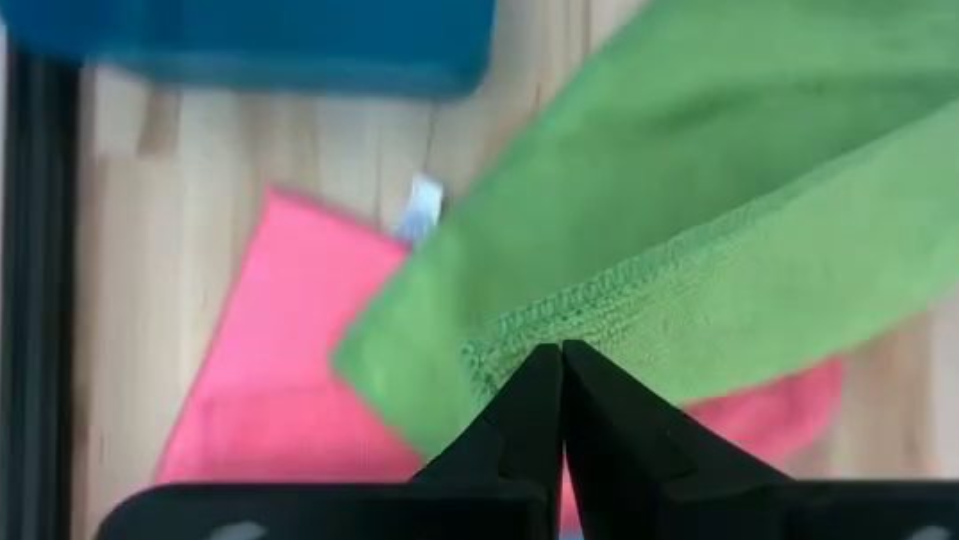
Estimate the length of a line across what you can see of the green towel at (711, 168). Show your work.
Real size ≈ 17.3 cm
Opposite edges: (631, 22), (815, 358)
Size in pixels = sqrt((815 - 631)^2 + (358 - 22)^2) = 383 px
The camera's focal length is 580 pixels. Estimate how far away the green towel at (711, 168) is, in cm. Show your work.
Depth = focal length * real size / size in pixels = 580 * 17.3 / 383 = 26.2 cm
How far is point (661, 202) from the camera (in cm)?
26.9
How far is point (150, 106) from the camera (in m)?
0.278
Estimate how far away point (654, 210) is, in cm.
26.9
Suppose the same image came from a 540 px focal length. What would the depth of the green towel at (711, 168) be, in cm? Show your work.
Depth = focal length * real size / size in pixels = 540 * 17.3 / 383 = 24.4 cm
